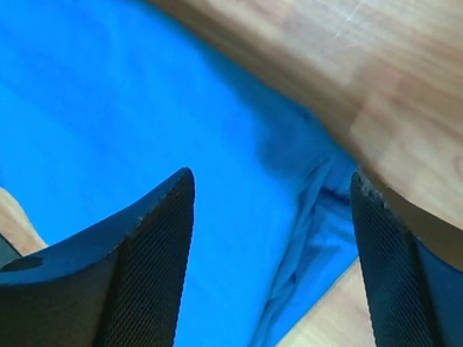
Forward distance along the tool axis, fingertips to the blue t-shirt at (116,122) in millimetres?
65
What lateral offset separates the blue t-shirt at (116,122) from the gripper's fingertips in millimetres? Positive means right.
-78
